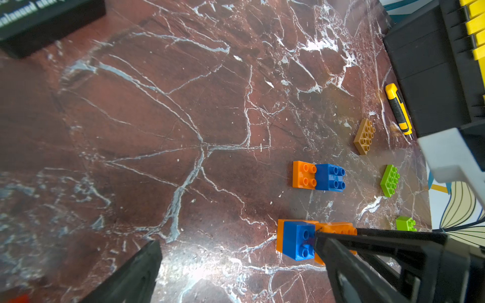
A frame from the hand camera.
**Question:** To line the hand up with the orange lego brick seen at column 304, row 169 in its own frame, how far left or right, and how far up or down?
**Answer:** Right 0.078 metres and down 0.026 metres.

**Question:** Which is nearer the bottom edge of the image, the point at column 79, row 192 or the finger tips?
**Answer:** The finger tips.

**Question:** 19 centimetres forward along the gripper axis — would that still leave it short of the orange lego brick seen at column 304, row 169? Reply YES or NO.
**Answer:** NO

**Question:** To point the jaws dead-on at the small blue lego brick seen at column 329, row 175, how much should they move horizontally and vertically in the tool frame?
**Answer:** Right 0.110 metres and down 0.032 metres.

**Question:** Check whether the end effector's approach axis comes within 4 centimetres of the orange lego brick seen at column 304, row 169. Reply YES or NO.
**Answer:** NO

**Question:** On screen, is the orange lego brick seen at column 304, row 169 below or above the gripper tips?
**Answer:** Above.

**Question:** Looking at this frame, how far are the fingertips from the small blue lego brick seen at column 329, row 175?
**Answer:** Roughly 0.161 metres.

